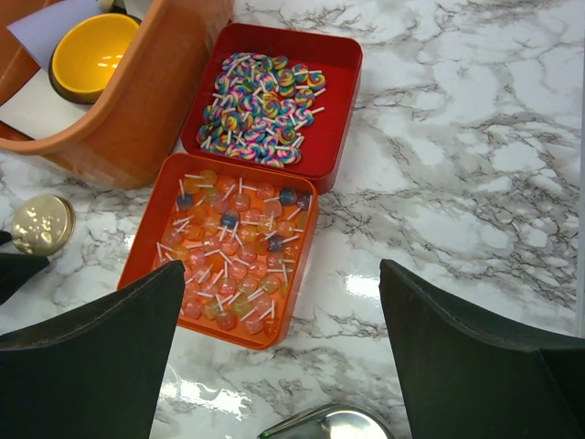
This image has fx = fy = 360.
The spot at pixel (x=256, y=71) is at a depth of forty-seven centimetres.
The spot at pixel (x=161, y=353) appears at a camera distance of twelve centimetres.
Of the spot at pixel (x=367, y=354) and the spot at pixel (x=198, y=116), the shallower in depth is the spot at pixel (x=367, y=354).
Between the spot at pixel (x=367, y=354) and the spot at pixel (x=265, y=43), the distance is forty centimetres.
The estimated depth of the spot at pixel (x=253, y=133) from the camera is forty-six centimetres.
